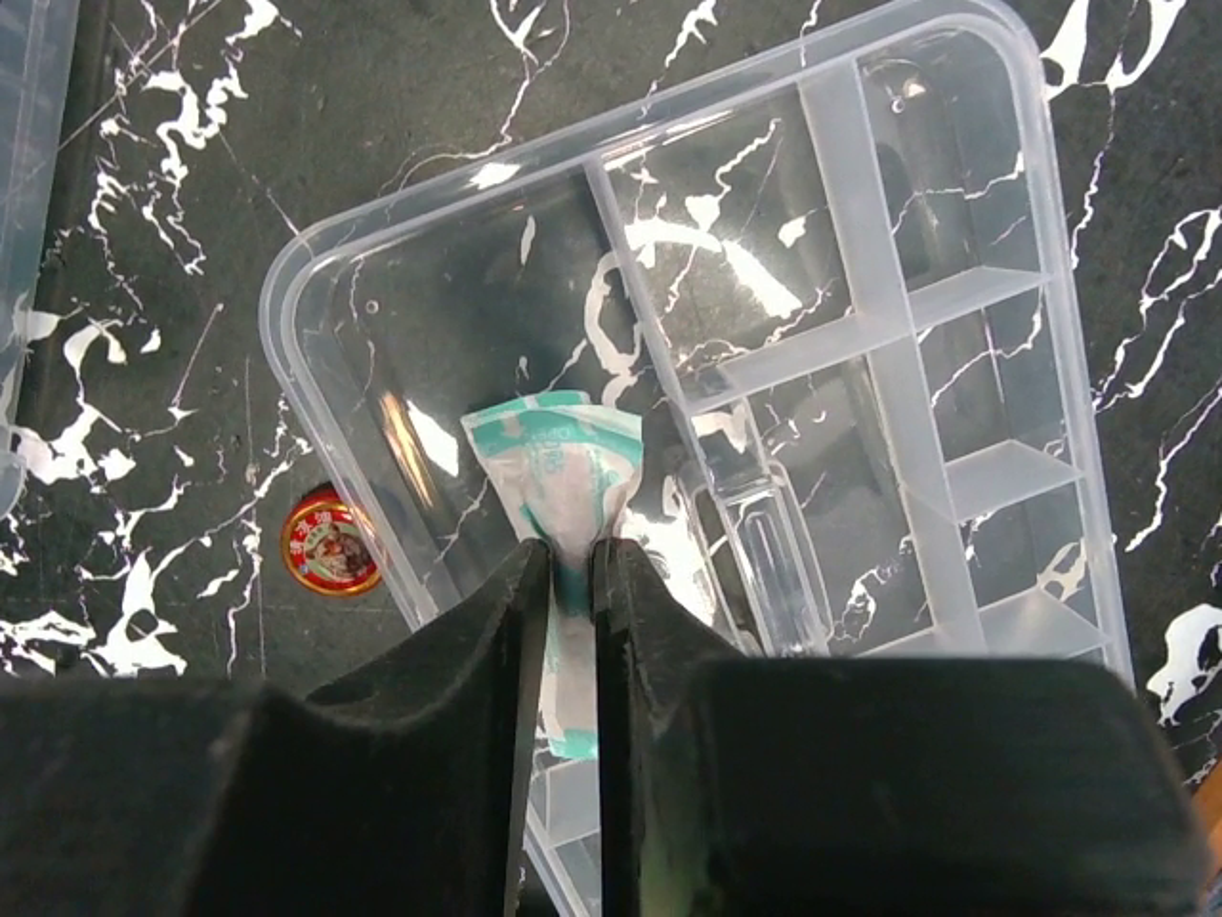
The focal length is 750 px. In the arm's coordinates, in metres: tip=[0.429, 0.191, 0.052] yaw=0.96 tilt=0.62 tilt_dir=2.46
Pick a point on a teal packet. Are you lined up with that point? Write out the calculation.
Teal packet: pixel (554, 457)
Going straight down, the gripper lands at: (571, 549)
Gap right in the image ≈ -0.003 m
Gap up in the image ≈ 0.019 m
Image right, in the arm's axes = (cos(yaw), sin(yaw)) = (cos(0.96), sin(0.96)) = (0.574, 0.819)
Image up, in the arm's axes = (-sin(yaw), cos(yaw)) = (-0.819, 0.574)
Move = gap right · image right + gap up · image up = -0.003 · (0.574, 0.819) + 0.019 · (-0.819, 0.574) = (-0.017, 0.008) m
Target = tip + move = (0.429, 0.191) + (-0.017, 0.008) = (0.412, 0.199) m
Distance to move = √((-0.017)² + 0.008²) = 0.019 m
Lined up (within 0.02 m)? 0.019 < 0.02, so yes
